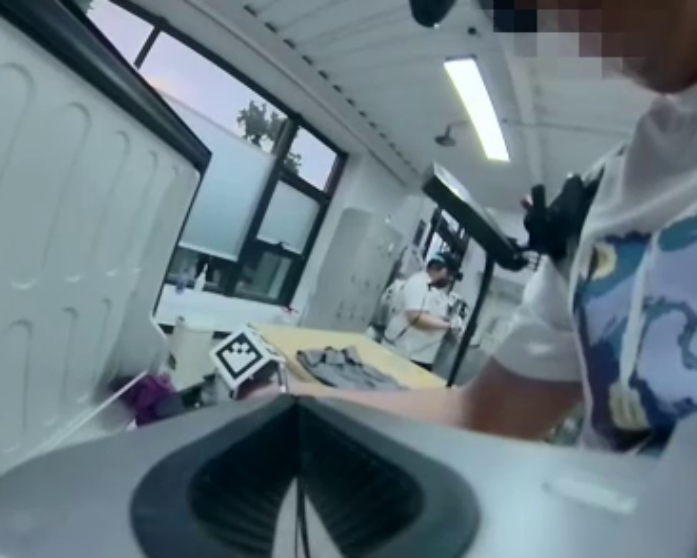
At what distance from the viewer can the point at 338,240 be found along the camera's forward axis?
299.4 centimetres

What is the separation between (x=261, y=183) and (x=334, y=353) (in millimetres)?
1987

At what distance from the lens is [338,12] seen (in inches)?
56.31

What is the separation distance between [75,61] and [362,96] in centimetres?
275.0

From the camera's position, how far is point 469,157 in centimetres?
280.8

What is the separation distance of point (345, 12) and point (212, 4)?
919mm

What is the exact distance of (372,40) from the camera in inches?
64.15

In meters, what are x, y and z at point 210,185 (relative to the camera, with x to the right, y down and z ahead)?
(-1.145, -0.794, 2.165)

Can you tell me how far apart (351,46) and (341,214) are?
5.369 feet

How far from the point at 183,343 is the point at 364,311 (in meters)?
2.010

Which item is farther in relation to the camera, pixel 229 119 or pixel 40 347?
pixel 229 119

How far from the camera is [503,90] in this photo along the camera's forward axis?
1.689m

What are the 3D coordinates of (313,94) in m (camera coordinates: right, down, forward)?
(-0.250, -1.590, 2.201)

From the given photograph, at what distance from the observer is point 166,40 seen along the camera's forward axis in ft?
4.727

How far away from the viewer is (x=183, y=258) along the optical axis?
85.89 inches

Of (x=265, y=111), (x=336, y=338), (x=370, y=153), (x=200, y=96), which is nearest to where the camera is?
(x=336, y=338)

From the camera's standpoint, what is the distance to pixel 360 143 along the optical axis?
290.6 centimetres

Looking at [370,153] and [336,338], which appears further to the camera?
[370,153]

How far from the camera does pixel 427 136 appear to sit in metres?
2.718

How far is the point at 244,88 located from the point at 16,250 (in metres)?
2.606

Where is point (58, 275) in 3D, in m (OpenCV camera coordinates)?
(-0.231, 0.001, 0.161)

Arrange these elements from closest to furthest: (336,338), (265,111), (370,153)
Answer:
(336,338) < (265,111) < (370,153)

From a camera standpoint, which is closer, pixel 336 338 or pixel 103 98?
pixel 103 98
